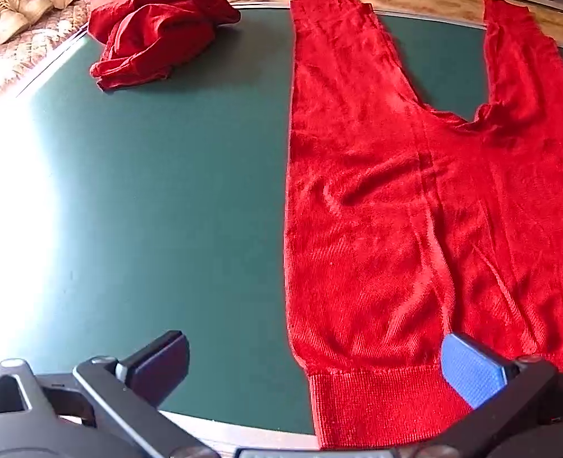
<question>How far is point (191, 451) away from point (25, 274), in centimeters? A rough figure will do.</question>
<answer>Approximately 27 centimeters.</answer>
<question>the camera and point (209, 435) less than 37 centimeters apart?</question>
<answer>Yes.</answer>
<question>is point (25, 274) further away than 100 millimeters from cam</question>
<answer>Yes.</answer>
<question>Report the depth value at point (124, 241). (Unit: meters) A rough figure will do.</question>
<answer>Approximately 0.29 meters.</answer>
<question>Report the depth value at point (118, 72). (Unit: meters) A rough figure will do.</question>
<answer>Approximately 0.42 meters.</answer>
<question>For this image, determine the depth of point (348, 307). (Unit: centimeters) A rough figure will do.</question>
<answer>Approximately 24 centimeters.</answer>
